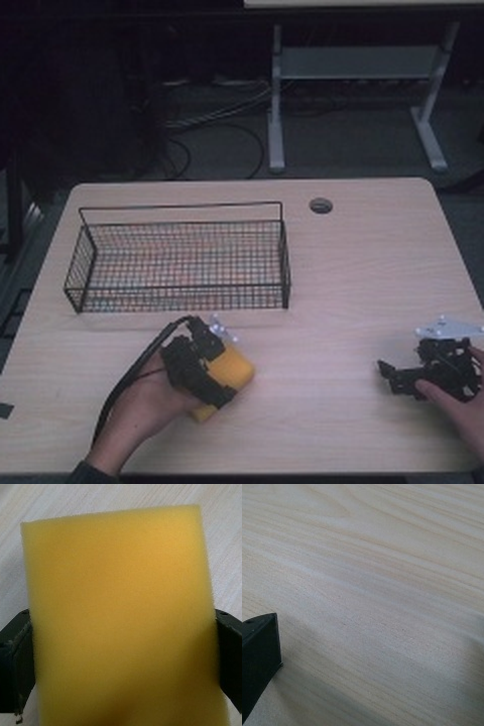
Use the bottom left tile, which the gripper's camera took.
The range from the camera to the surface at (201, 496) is 13.3 centimeters.
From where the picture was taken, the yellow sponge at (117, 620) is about 7.6 centimeters away.
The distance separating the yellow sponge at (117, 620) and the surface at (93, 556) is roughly 2.4 centimeters.
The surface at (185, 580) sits 8.0 centimeters from the camera.
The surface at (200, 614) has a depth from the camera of 8.2 centimeters.
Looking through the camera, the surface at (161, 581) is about 7.8 centimeters away.
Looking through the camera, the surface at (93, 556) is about 7.6 centimeters away.
